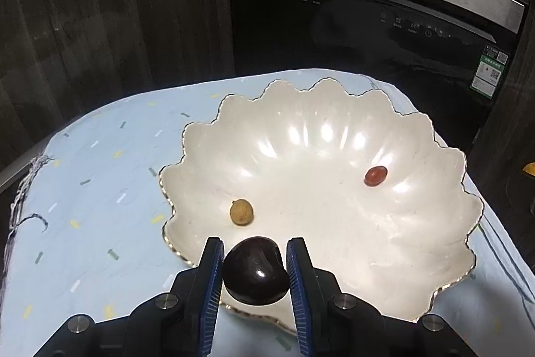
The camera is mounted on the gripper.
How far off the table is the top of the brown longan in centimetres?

It reaches 2.6 centimetres.

